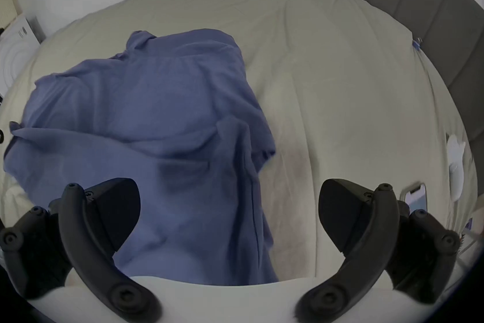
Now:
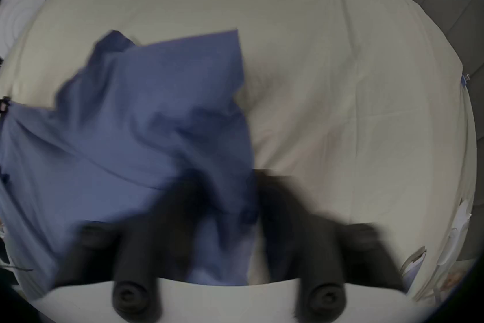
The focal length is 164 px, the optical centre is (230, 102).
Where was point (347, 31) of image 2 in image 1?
[285, 37]
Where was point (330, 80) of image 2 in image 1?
[271, 68]
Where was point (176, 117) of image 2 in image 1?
[178, 99]
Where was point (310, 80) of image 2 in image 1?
[257, 70]
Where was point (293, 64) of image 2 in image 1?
[245, 64]
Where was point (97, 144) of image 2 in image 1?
[124, 126]
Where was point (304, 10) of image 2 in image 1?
[253, 31]
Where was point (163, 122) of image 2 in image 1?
[170, 103]
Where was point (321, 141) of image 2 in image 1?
[268, 101]
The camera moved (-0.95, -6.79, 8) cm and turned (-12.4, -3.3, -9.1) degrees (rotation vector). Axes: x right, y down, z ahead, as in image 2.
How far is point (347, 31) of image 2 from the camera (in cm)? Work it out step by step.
Match in image 1: (285, 37)
Lens distortion: too large to triangulate
Estimated depth ≈ 16.2 cm
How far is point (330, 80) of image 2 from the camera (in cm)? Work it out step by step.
Match in image 1: (271, 68)
Lens distortion: too large to triangulate
Estimated depth ≈ 13.7 cm
